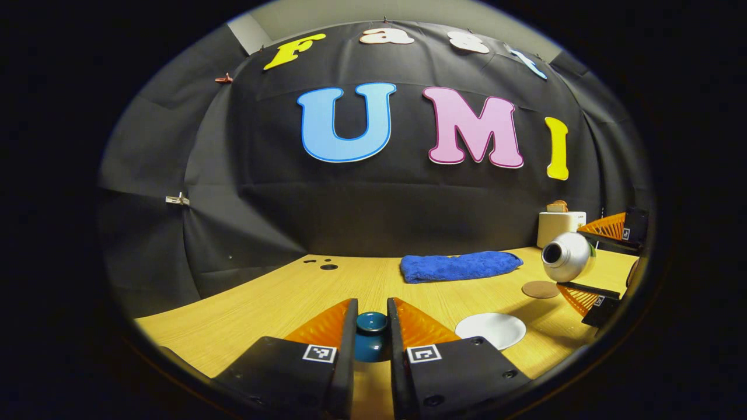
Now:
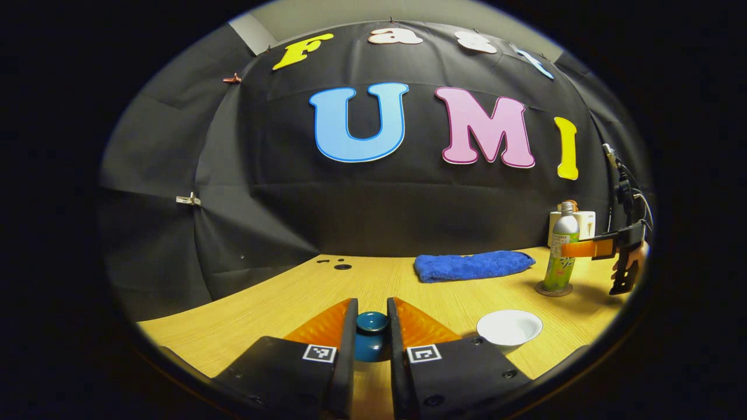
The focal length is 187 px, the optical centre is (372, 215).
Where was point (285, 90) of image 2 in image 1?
[274, 90]
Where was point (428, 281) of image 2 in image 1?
[412, 282]
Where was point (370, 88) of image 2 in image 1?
[357, 88]
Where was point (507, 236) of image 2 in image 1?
[495, 236]
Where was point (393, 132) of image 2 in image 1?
[379, 132]
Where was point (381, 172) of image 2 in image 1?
[367, 172]
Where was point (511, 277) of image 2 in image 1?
[498, 278]
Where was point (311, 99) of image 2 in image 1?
[299, 99]
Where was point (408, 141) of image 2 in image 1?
[394, 141]
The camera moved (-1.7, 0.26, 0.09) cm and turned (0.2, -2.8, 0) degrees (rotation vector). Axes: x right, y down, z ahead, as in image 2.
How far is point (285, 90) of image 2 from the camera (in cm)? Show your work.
In image 1: (274, 90)
Lens distortion: too large to triangulate
Estimated depth ~ 53.0 cm
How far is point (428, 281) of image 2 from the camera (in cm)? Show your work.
In image 1: (412, 282)
Lens distortion: too large to triangulate
Estimated depth ~ 42.3 cm
